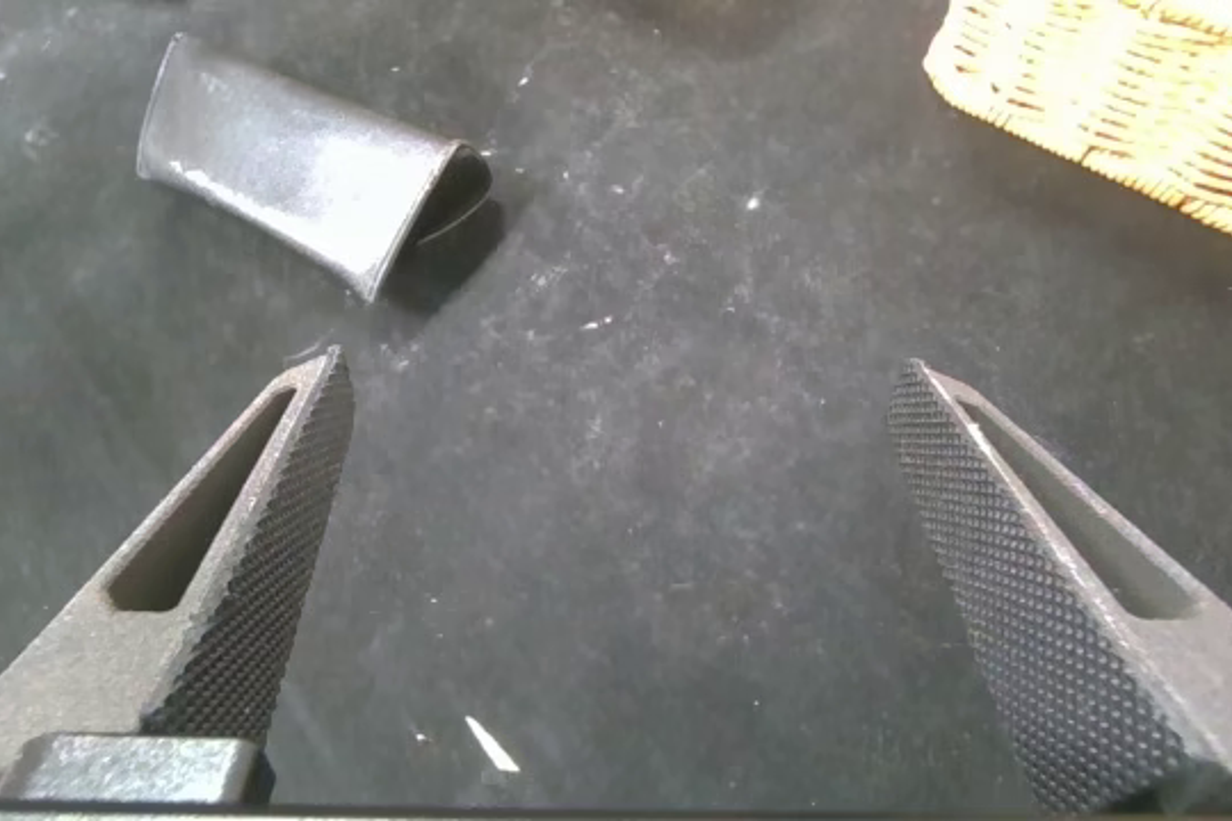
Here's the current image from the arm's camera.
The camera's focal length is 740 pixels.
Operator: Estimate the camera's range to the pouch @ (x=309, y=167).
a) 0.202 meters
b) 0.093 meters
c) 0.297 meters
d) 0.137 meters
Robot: c
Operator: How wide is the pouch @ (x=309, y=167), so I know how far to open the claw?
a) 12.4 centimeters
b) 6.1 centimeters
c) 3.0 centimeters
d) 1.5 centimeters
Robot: b
